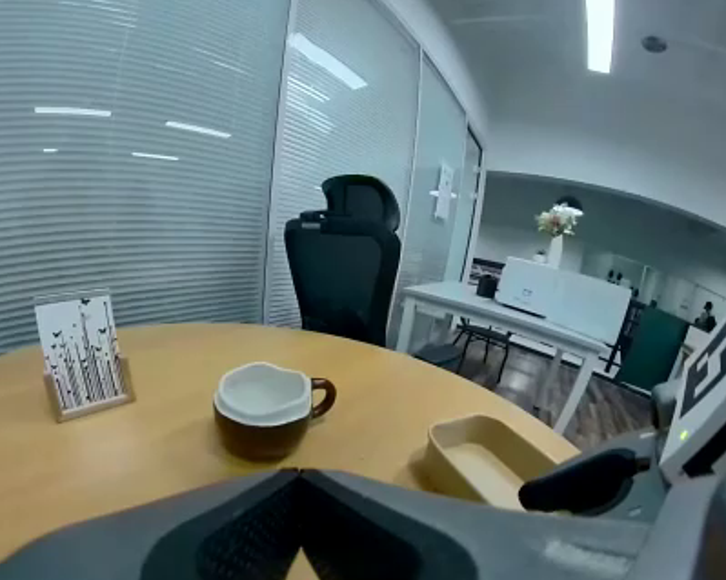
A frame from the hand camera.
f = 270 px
| the point at 432,153 range from camera | 1.942 m |
| camera-to-black office chair at 348,275 distance | 0.755 m |
| the point at 339,242 z-depth | 0.748 m |
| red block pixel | No red block visible |
